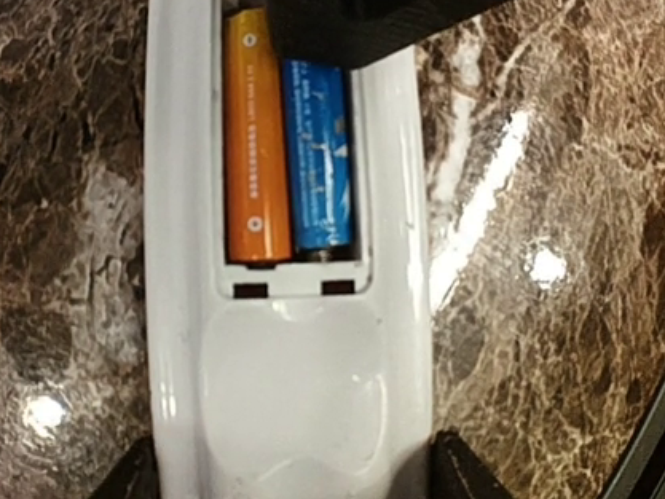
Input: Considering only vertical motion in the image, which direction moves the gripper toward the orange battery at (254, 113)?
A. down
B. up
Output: B
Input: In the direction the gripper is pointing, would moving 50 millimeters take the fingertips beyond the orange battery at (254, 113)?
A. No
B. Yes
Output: B
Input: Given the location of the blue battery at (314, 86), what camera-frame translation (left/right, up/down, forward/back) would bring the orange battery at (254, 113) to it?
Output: right by 10 millimeters, up by 4 millimeters, forward by 0 millimeters
